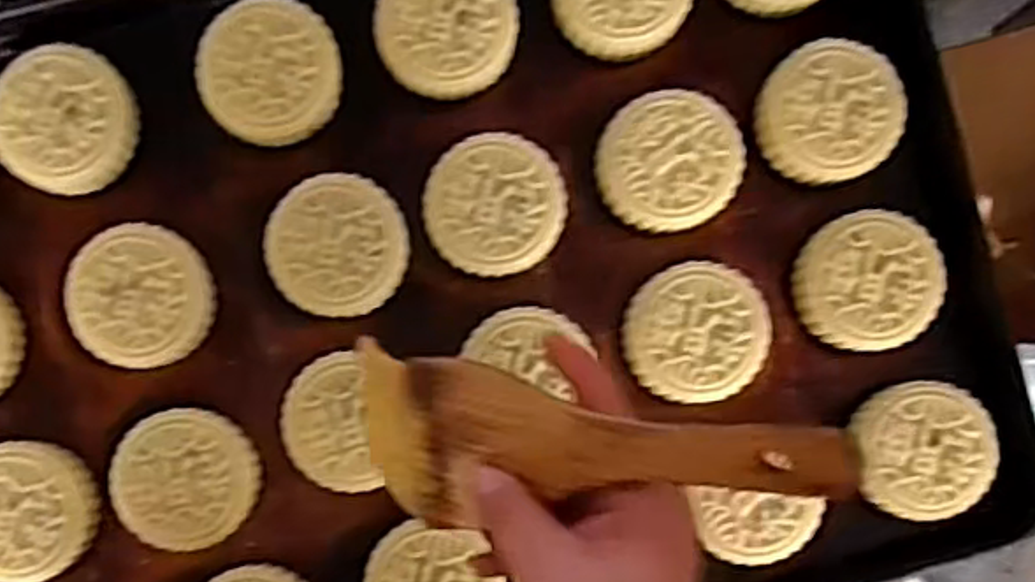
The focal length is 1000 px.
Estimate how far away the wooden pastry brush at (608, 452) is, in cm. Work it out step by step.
Edges: (364, 404), (855, 496)
Actual size parallel to the image plane ≈ 19.7 cm
Size in pixels = √((855 - 364)² + (496 - 404)²) = 500 px
Distance = focal length · actual size / size in pixels = 1000 · 19.7 / 500 = 39.4 cm
